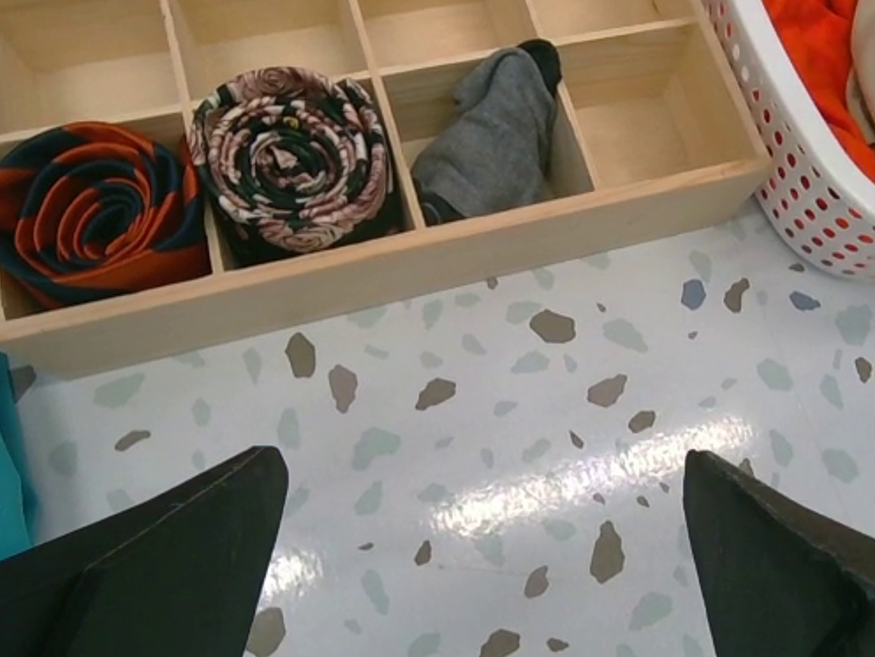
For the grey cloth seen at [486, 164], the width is 0.04 metres.
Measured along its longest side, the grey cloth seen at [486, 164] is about 0.07 metres.
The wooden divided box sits 0.31 metres from the camera.
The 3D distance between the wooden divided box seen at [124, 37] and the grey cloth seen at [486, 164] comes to 0.18 metres.
